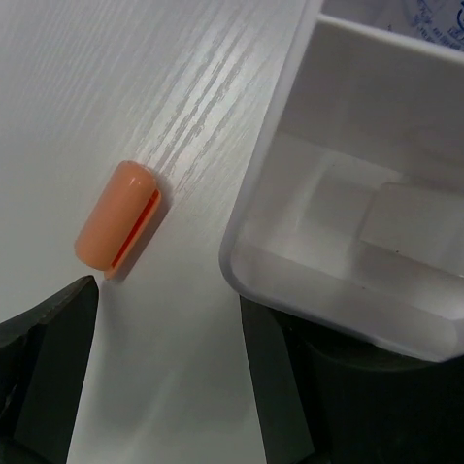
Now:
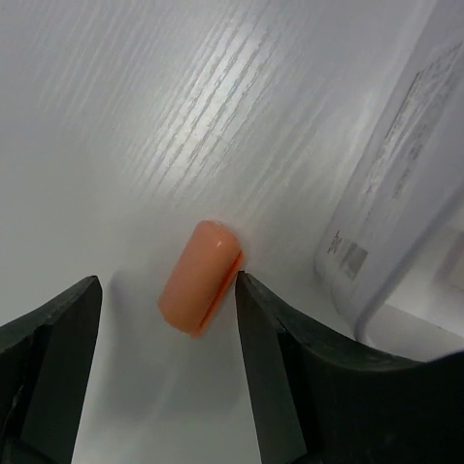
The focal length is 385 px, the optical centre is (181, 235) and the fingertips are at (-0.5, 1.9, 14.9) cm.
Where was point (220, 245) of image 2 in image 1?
[134, 182]
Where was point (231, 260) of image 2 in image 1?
[146, 199]
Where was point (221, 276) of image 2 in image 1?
[137, 214]
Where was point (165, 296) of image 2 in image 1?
[84, 238]
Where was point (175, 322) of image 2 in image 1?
[91, 262]
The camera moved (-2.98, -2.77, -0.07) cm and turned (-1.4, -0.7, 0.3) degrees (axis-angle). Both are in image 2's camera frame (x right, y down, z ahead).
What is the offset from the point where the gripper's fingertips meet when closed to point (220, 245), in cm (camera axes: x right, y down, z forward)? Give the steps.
In image 1: (134, 182)
Lens distortion: small
With the camera's turn undone = (134, 182) rotated by (1.4, 0.7, -0.3) degrees = (138, 173)
Shift in x = 138 - 220 = -82 px
Pixels from centre = 138 - 181 = -43 px
Depth = (focal length × move right - pixels from centre × move ahead) / shift = (385 × (-2.98) - (-43) × (-0.07)) / (-82) = (-1147.3 - 3.01) / (-82) = -1150.31 / (-82) = 14.0 cm
Right of the camera = (x - centre x) × depth / focal length = (220 - 181) × 14.0 / 385 = 1.4 cm
Down from the camera = (y - centre y) × depth / focal length = (245 - 235) × 14.0 / 385 = 0.4 cm
From the fingertips = (right, down, depth) - fingertips = (1.4, 0.4, 14.0) - (-0.5, 1.9, 14.9) = (1.9, -1.5, -0.9) cm
Between the fingers? maybe
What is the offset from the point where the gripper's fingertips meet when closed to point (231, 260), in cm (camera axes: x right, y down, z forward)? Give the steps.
In image 1: (146, 199)
Lens distortion: small
With the camera's turn undone = (146, 199) rotated by (1.4, 0.7, -0.3) degrees = (150, 190)
Shift in x = 150 - 231 = -81 px
Pixels from centre = 150 - 181 = -31 px
Depth = (focal length × move right - pixels from centre × move ahead) / shift = (385 × (-2.98) - (-31) × (-0.07)) / (-81) = (-1147.3 - 2.17) / (-81) = -1149.47 / (-81) = 14.2 cm
Right of the camera = (x - centre x) × depth / focal length = (231 - 181) × 14.2 / 385 = 1.8 cm
Down from the camera = (y - centre y) × depth / focal length = (260 - 235) × 14.2 / 385 = 0.9 cm
From the fingertips = (right, down, depth) - fingertips = (1.8, 0.9, 14.2) - (-0.5, 1.9, 14.9) = (2.3, -1.0, -0.7) cm
Between the fingers? maybe
